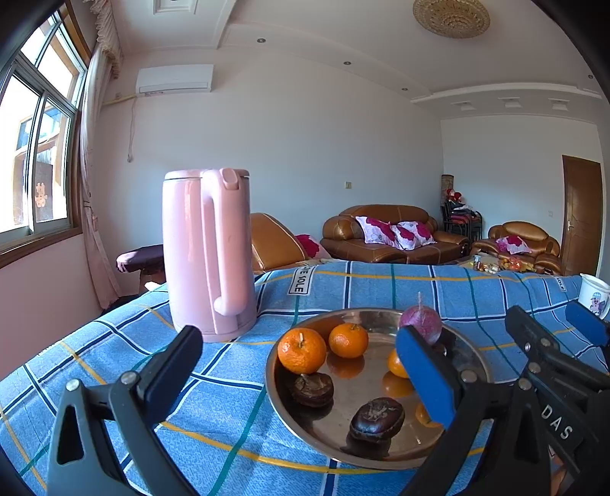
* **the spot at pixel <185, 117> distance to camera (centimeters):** 181.7
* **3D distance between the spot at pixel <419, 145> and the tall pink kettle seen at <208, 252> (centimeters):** 429.2
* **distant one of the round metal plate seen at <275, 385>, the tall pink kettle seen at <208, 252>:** tall pink kettle
